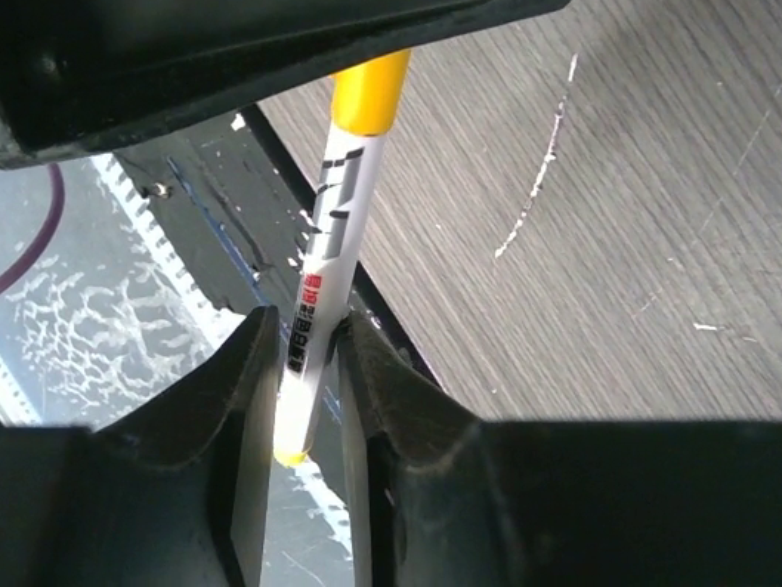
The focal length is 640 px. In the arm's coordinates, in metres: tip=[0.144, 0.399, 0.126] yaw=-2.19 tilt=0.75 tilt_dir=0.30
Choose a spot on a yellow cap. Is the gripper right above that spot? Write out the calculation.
Yellow cap: at (365, 85)
Where the gripper would land: (498, 180)
Error right in the picture ≈ 0.020 m (as if seen from straight overhead; perspective puts the point's pixel left of the landing spot)
Error up in the picture ≈ 0.058 m
Picture right, in the arm's axes = (cos(yaw), sin(yaw)) = (cos(-2.19), sin(-2.19)) = (-0.580, -0.814)
Picture up, in the arm's axes = (-sin(yaw), cos(yaw)) = (0.814, -0.580)
Move = error right × picture right + error up × picture up = 0.020 × (-0.580, -0.814) + 0.058 × (0.814, -0.580) = (0.036, -0.050) m
New position = tip + move = (0.144, 0.399) + (0.036, -0.050) = (0.180, 0.349) m
Length of the move = √(0.036² + (-0.050)²) = 0.062 m
Lined up (within 0.02 m)? 0.062 ≥ 0.02, so no
